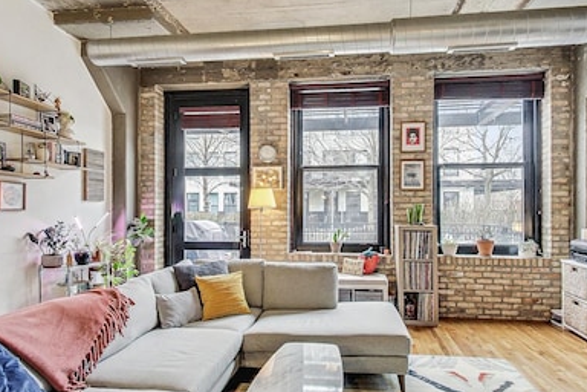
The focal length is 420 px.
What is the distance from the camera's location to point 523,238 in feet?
16.1

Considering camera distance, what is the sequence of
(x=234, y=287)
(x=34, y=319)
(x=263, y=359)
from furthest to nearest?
(x=234, y=287), (x=263, y=359), (x=34, y=319)

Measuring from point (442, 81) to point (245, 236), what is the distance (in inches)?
121

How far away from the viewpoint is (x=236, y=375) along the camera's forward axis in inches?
122

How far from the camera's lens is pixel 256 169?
5268 mm

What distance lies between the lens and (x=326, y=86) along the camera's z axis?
17.5 feet

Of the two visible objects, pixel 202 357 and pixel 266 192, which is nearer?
pixel 202 357

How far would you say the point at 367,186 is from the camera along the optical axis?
5.32 meters

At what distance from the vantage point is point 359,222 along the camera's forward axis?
17.4 feet

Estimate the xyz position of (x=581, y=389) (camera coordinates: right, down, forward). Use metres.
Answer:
(2.02, 1.36, 2.84)

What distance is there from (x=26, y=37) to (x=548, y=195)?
551cm

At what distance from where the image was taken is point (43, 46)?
4.07 meters

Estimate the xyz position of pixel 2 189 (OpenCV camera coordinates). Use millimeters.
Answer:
(-2337, -48, 3509)

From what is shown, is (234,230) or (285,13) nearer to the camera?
(285,13)

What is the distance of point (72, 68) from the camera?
14.6 feet

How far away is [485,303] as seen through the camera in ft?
15.6

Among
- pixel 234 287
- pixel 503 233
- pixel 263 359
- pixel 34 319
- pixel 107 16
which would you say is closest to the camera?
pixel 34 319

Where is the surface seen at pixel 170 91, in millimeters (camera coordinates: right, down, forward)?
(-1610, -1372, 5718)

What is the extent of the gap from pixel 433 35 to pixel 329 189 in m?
2.24

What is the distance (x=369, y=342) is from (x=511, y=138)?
11.6ft

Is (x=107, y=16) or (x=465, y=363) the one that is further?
(x=107, y=16)

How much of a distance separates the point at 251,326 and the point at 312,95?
126 inches

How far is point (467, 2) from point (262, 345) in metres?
3.48
